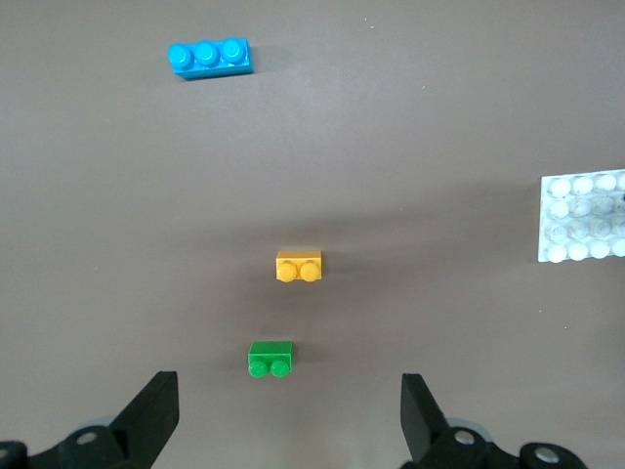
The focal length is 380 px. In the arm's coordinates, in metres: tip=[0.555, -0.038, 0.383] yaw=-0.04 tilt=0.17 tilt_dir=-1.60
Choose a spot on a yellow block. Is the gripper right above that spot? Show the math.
Yellow block: pixel (299, 267)
Where the gripper would land: (307, 212)
Offset right in the picture ≈ -0.011 m
Offset up in the picture ≈ -0.069 m
Picture right, in the arm's axes = (cos(yaw), sin(yaw)) = (cos(-0.04), sin(-0.04)) = (0.999, -0.040)
Picture up, in the arm's axes = (-sin(yaw), cos(yaw)) = (0.040, 0.999)
Move = offset right × picture right + offset up × picture up = -0.011 × (0.999, -0.040) + (-0.069) × (0.040, 0.999) = (-0.014, -0.068) m
Target = tip + move = (0.555, -0.038) + (-0.014, -0.068) = (0.541, -0.106) m
Length of the move = √((-0.014)² + (-0.068)²) = 0.069 m
Lined up (within 0.02 m)? 0.069 ≥ 0.02, so no
